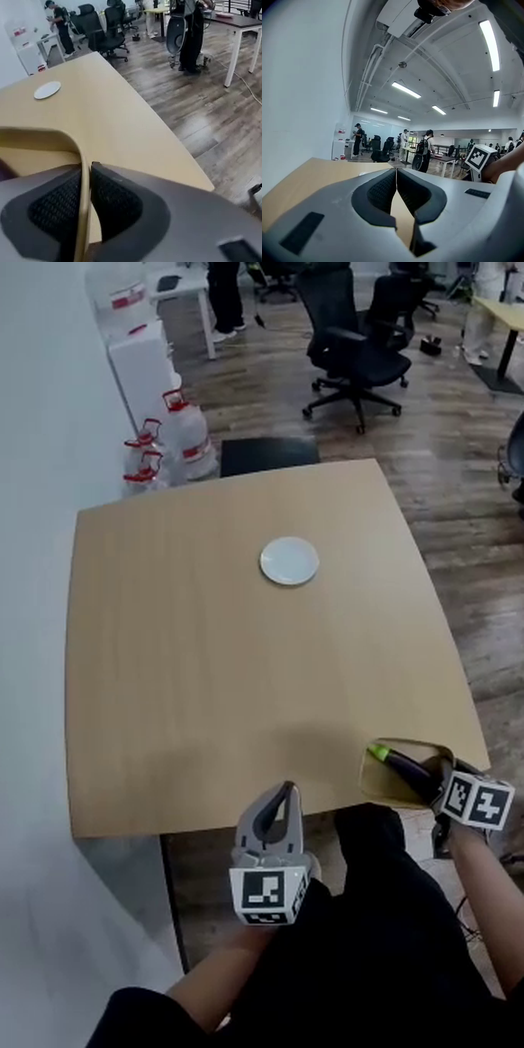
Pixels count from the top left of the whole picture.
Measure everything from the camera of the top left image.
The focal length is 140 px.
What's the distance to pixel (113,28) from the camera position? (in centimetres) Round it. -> roughly 193 centimetres
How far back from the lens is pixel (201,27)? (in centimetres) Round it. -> roughly 124 centimetres
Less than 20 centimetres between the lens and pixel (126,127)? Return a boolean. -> false
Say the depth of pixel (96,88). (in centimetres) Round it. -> roughly 54 centimetres
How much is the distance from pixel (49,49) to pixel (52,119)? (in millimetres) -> roughly 4483 millimetres
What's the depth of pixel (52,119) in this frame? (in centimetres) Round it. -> roughly 44 centimetres
